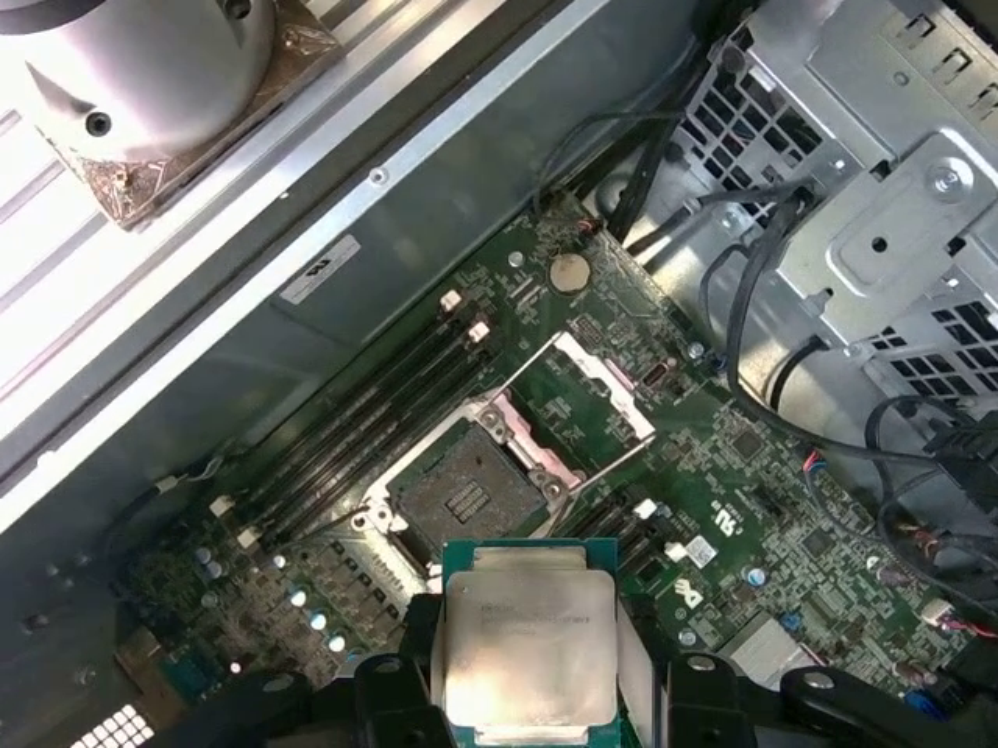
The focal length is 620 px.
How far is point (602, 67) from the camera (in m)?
0.233
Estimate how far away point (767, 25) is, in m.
0.238
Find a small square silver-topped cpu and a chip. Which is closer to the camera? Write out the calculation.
Small square silver-topped cpu: at (532, 631), depth ~ 15.3 cm
Chip: at (473, 497), depth ~ 30.3 cm
Comparison: 15.3 < 30.3
Closer: small square silver-topped cpu
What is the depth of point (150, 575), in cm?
30.7
